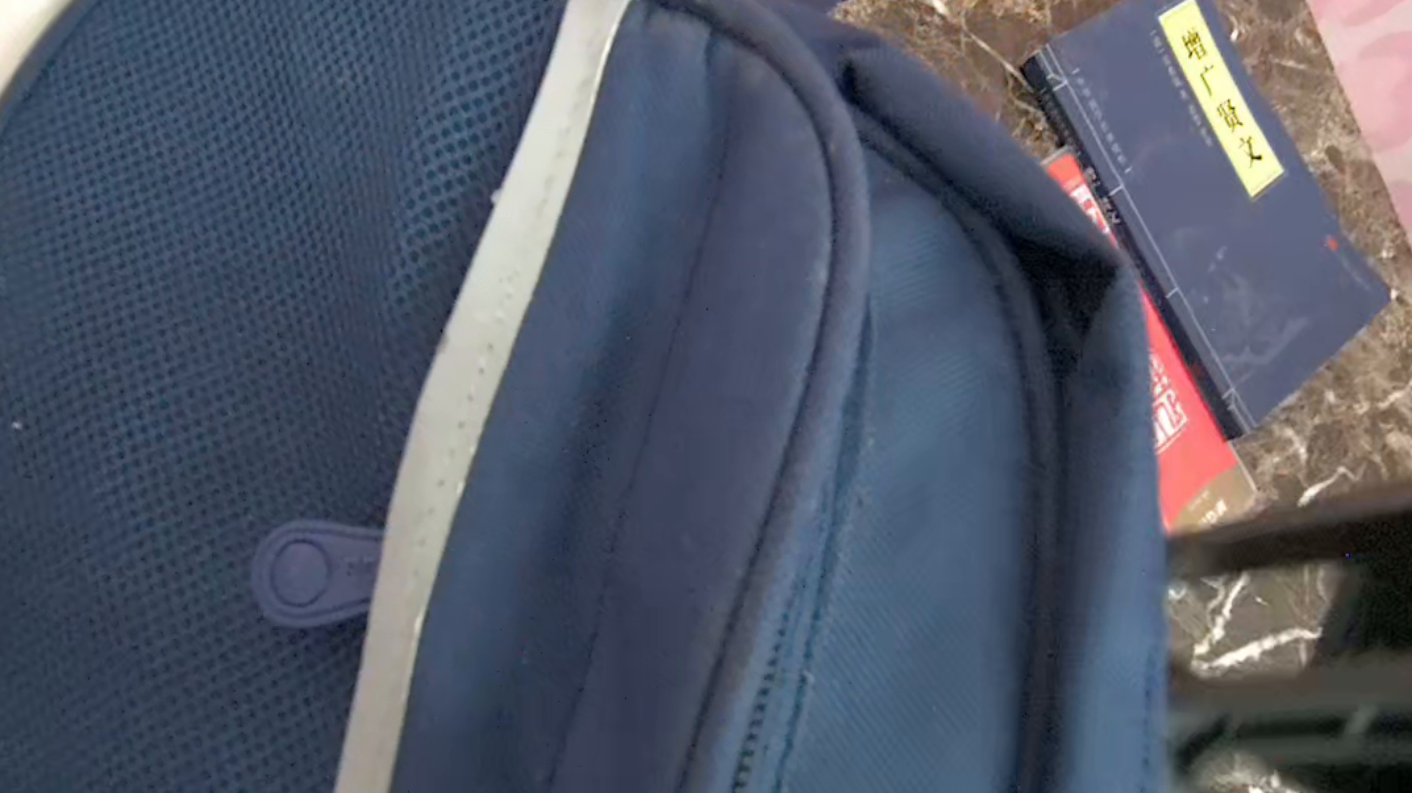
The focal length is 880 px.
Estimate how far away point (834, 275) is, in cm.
9.9
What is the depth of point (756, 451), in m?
0.098
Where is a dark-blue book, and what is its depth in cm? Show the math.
Location: (1238, 296)
Edge pixels: (1108, 12), (1314, 375)
Span in pixels = sqrt((1314 - 1108)^2 + (375 - 12)^2) = 417 px
Physical span ≈ 18.6 cm
Depth = focal length * physical span / span in pixels = 880 * 18.6 / 417 = 39.3 cm
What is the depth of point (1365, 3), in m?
0.536
